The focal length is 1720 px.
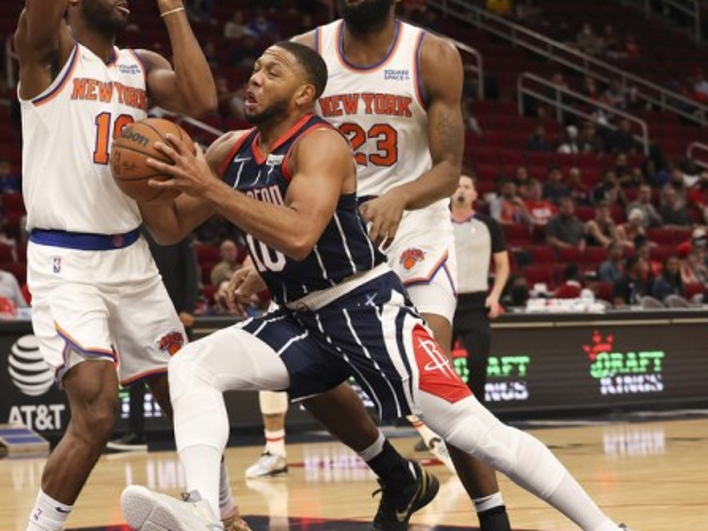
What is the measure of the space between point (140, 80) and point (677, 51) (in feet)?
81.8

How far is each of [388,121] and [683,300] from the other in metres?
12.7

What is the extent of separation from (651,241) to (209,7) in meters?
6.82

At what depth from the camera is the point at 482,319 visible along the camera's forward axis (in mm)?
12078

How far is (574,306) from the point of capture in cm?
1630

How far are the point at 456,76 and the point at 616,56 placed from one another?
22.4 meters

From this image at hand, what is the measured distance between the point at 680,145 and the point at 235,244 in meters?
11.2

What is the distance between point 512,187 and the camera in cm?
2045

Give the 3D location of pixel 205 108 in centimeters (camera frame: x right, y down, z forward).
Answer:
(-50, -53, 581)

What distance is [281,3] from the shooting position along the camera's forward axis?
24.5 m

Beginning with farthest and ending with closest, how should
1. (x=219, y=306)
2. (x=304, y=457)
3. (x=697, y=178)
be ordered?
(x=697, y=178), (x=219, y=306), (x=304, y=457)

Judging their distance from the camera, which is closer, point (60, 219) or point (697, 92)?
point (60, 219)

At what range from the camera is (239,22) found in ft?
74.4

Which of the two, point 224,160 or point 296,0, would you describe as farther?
point 296,0

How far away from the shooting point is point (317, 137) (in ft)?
17.2

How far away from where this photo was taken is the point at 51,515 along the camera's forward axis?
527cm

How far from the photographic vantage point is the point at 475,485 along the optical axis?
18.7ft

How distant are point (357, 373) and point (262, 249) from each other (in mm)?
480

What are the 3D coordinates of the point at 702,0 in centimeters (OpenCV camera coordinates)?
(647, -491, 3191)

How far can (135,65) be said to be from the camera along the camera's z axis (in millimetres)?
5779

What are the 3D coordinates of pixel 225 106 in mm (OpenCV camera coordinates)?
(-1510, -1864, 20173)

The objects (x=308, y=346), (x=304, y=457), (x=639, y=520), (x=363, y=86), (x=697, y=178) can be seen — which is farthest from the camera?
(x=697, y=178)

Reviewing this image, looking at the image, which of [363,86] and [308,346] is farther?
[363,86]
